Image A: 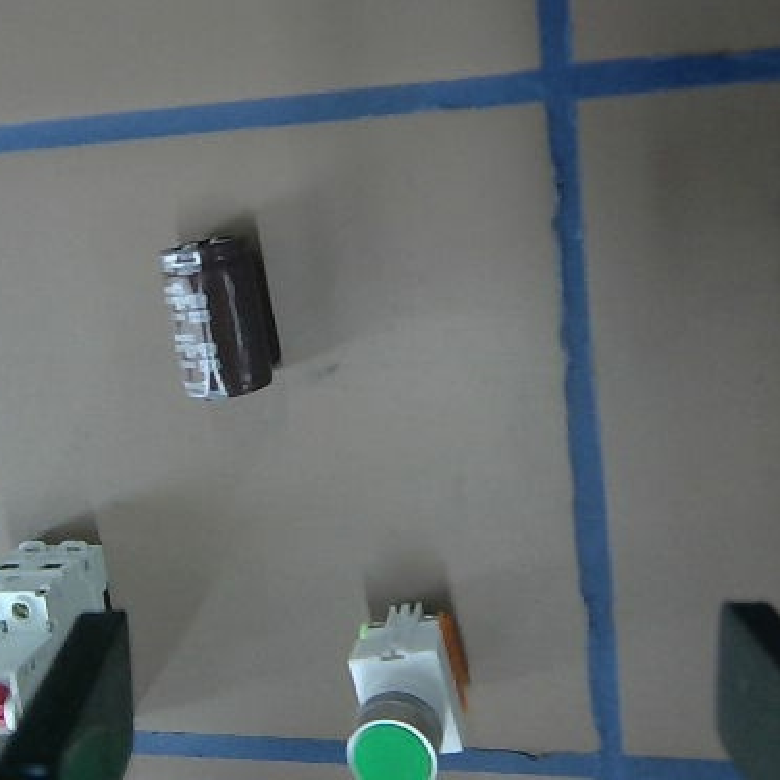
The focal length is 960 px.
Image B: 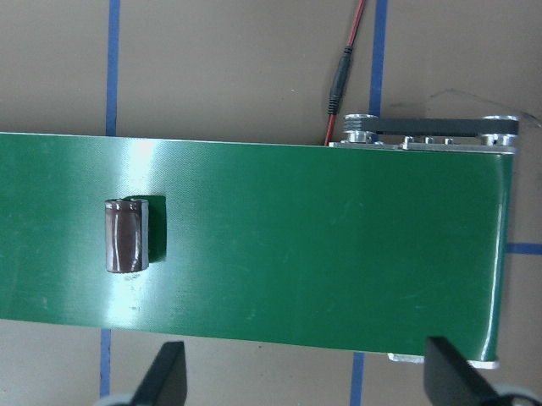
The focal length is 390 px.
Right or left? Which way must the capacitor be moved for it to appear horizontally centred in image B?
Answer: Right
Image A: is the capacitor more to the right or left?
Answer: Left
